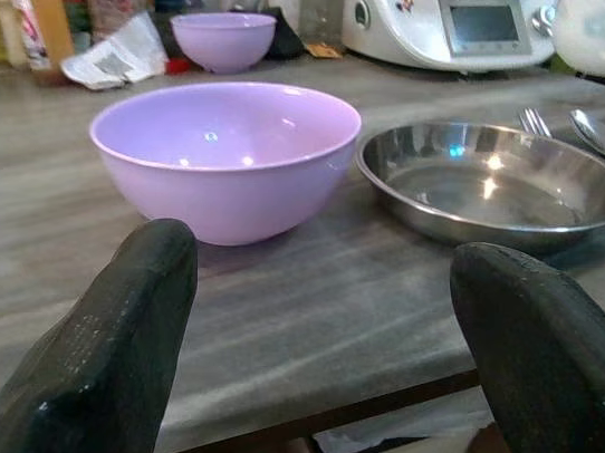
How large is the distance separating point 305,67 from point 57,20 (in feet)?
1.027

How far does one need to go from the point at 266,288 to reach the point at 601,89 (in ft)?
1.821

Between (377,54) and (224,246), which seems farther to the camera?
(377,54)

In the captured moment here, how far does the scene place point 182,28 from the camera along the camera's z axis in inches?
22.27

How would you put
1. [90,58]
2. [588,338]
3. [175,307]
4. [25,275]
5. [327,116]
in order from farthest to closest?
[90,58], [327,116], [25,275], [175,307], [588,338]

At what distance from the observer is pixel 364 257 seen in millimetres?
249

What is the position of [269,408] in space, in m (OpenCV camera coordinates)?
(-0.013, 0.071, 0.176)

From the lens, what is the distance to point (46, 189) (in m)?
0.311

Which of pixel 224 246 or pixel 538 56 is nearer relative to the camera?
pixel 224 246

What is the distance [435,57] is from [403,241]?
1.265 feet

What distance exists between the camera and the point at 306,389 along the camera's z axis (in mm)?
180

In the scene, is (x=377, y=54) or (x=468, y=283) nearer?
(x=468, y=283)

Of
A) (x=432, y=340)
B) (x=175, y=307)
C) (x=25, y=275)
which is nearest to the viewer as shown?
(x=175, y=307)

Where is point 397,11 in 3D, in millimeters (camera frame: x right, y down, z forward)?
(119, -267, 561)

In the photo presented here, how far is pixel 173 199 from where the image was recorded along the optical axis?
0.201m

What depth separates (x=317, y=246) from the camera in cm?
25.7

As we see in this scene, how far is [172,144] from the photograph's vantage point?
28.5 centimetres

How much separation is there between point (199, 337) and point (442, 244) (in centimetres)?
14.4

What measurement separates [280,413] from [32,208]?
21.7 centimetres

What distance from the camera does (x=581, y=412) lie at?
0.061 meters

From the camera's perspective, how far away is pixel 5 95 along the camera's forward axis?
1.652 feet

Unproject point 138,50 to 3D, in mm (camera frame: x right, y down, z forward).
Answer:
(-212, -229, 582)

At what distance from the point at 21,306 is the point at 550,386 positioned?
0.223 meters
